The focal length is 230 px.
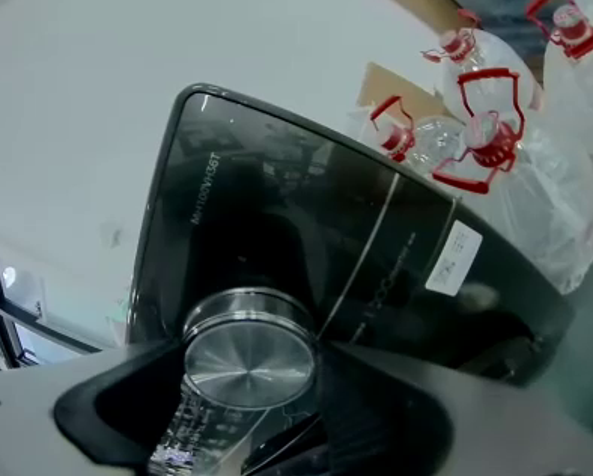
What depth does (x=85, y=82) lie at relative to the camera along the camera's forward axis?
1.622 feet

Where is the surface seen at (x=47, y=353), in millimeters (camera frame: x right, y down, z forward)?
(-2111, 1068, 1118)

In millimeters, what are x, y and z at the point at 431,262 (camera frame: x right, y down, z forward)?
(67, 12, 109)

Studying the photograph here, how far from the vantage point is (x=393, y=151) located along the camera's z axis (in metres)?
0.514

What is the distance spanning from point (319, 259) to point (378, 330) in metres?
0.055

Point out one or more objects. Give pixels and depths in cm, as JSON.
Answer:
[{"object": "round silver dial", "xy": [249, 365], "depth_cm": 8.8}]

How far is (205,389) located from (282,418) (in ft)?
0.234

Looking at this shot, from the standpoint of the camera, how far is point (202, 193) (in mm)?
79

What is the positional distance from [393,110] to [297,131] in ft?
1.929

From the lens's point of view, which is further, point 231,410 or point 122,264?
point 122,264

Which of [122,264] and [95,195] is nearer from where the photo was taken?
[95,195]

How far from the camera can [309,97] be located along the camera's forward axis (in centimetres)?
74.9

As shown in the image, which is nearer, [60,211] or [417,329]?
[417,329]

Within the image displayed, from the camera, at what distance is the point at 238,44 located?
614mm

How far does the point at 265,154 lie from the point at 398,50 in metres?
1.074

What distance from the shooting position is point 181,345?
0.077 metres

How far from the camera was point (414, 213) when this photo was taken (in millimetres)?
98

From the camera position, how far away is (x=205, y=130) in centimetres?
7.3
